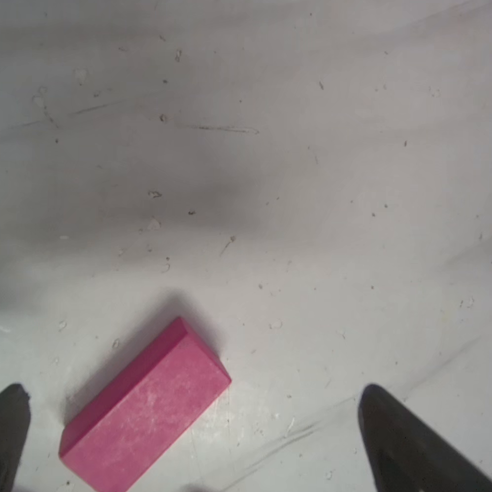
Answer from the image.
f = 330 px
### How far should I advance the hand so its fingertips are level with the pink block at column 118, row 436? Roughly is fine.
11 mm.

### how about the pink block at column 118, row 436, up or down from the gripper's centerline in the gripper cam?
Down.

### On which side, left or right, of the fingers is the pink block at column 118, row 436?
Left.

